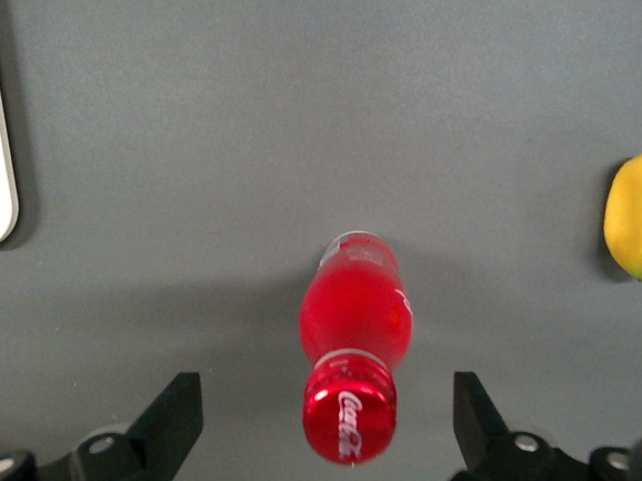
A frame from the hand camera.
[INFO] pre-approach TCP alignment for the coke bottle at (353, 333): right: 1.1 cm, then up: 1.6 cm
